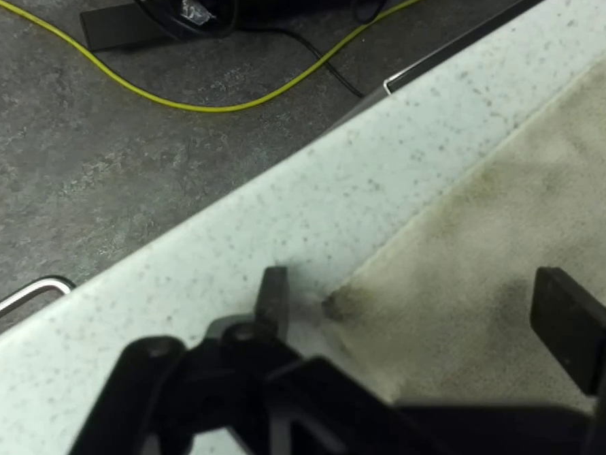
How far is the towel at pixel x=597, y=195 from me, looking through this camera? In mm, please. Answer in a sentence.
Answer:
From the lens, the towel at pixel x=597, y=195 is about 178 mm away.
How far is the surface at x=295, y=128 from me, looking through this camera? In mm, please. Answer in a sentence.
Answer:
From the lens, the surface at x=295, y=128 is about 1076 mm away.
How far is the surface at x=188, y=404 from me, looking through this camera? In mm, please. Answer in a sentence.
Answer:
From the lens, the surface at x=188, y=404 is about 113 mm away.
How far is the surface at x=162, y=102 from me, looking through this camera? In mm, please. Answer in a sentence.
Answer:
From the lens, the surface at x=162, y=102 is about 1041 mm away.
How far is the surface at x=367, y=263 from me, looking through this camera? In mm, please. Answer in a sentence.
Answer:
From the lens, the surface at x=367, y=263 is about 171 mm away.
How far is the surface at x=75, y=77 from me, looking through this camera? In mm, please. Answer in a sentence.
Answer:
From the lens, the surface at x=75, y=77 is about 1027 mm away.
